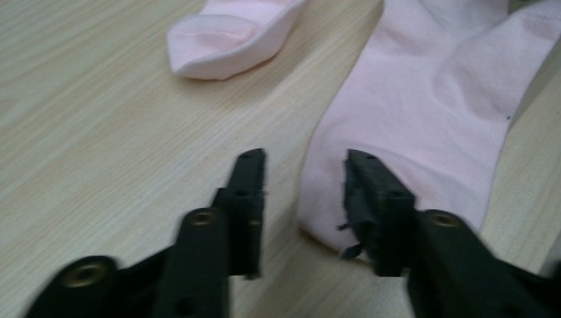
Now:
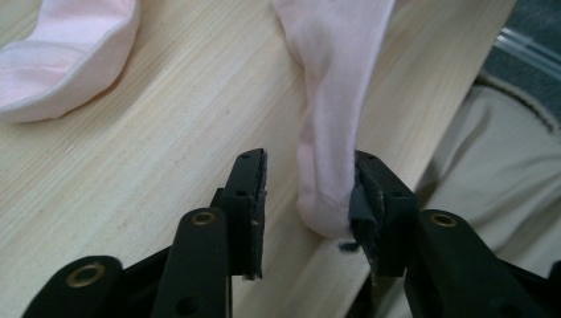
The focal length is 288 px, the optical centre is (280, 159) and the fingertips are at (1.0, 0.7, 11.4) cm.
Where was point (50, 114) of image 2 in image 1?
[221, 74]
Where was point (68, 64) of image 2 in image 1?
[243, 32]
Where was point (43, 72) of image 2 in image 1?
[221, 37]
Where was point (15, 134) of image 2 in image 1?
[184, 90]
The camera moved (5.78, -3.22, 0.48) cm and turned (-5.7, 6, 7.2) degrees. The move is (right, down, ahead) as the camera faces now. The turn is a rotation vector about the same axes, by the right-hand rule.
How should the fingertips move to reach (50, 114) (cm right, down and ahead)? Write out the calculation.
Same point in image 1: (221, 74)
Lens distortion: small
Without the rotation = (221, 74) rotated by (5.7, -6, -7.2) degrees = (173, 49)
Disparity in x = 173 - 50 = 123 px
Pixels from centre = 173 - 280 = -107 px
Depth = (focal length · move right - pixels from centre · move ahead) / disparity = (288 · 5.78 - (-107) · 0.48) / 123 = (1664.64 - (-51.36)) / 123 = 1716 / 123 = 14.0 cm
Right of the camera = (x - centre x) · depth / focal length = (50 - 280) · 14.0 / 288 = -11.2 cm
Down from the camera = (y - centre y) · depth / focal length = (114 - 159) · 14.0 / 288 = -2.2 cm
From the fingertips = (right, down, depth) - fingertips = (-11.2, -2.2, 14.0) - (1.0, 0.7, 11.4) = (-12.2, -2.9, 2.6) cm
Is that point where the fingertips would close? no
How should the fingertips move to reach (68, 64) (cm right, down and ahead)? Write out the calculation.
Same point in image 1: (243, 32)
Lens distortion: small
Without the rotation = (243, 32) rotated by (5.7, -6, -7.2) degrees = (190, 1)
Disparity in x = 190 - 68 = 122 px
Pixels from centre = 190 - 280 = -90 px
Depth = (focal length · move right - pixels from centre · move ahead) / disparity = (288 · 5.78 - (-90) · 0.48) / 122 = (1664.64 - (-43.2)) / 122 = 1707.84 / 122 = 14.0 cm
Right of the camera ≈ -10.5 cm
Down from the camera ≈ -4.6 cm
From the fingertips = (right, down, depth) - fingertips = (-10.5, -4.6, 14.0) - (1.0, 0.7, 11.4) = (-11.5, -5.3, 2.6) cm
Is that point where the fingertips would close? no
